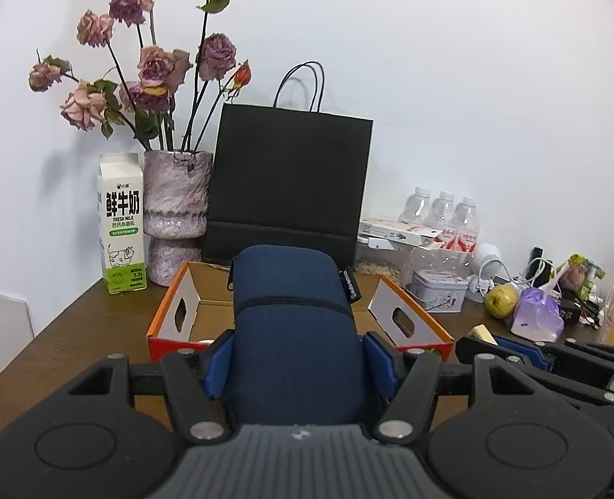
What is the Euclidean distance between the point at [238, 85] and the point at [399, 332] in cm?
41.4
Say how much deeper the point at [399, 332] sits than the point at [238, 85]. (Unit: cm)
8.0
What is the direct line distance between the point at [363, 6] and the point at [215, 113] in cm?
39.9
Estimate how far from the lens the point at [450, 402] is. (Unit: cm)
32.8
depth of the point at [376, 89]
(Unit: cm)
60.3
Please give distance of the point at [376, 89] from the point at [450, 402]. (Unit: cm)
58.5
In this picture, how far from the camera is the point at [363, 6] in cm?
54.6
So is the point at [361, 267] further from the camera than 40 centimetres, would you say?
Yes
